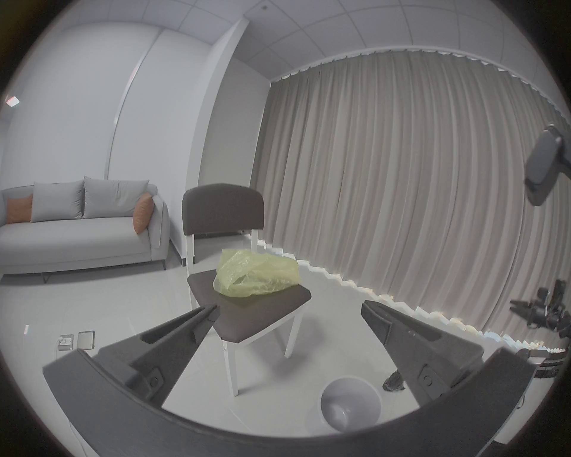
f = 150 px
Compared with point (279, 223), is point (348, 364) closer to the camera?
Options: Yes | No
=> Yes
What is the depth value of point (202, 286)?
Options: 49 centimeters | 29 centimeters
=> 49 centimeters
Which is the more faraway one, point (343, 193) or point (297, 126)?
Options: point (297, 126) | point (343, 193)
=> point (297, 126)
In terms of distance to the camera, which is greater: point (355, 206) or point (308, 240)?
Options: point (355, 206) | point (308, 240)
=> point (308, 240)
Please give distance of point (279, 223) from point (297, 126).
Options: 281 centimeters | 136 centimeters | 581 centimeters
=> 136 centimeters
